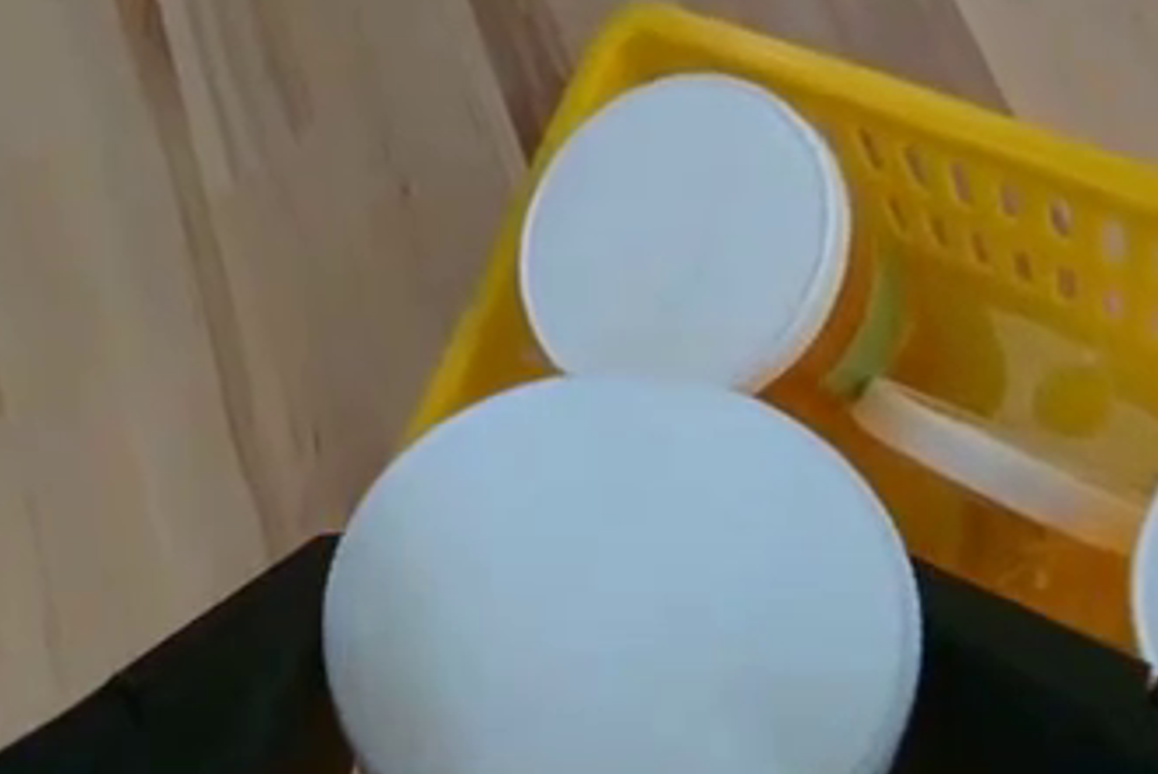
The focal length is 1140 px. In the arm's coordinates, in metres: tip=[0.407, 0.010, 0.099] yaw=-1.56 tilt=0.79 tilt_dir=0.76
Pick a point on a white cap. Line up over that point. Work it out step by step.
White cap: pixel (620, 611)
Going straight down, the gripper lands at: (617, 577)
Gap right in the image ≈ 0.013 m
Gap up in the image ≈ -0.003 m
Image right, in the arm's axes = (cos(yaw), sin(yaw)) = (cos(-1.56), sin(-1.56)) = (0.011, -1.000)
Image up, in the arm's axes = (-sin(yaw), cos(yaw)) = (1.000, 0.011)
Move = gap right * image right + gap up * image up = 0.013 * (0.011, -1.000) + (-0.003) * (1.000, 0.011) = (-0.003, -0.013) m
Goal = tip + move = (0.407, 0.010) + (-0.003, -0.013) = (0.404, -0.003) m
Length of the move = sqrt((-0.003)^2 + (-0.013)^2) = 0.013 m
Lined up before the move (within 0.02 m)? 0.013 < 0.02, so yes
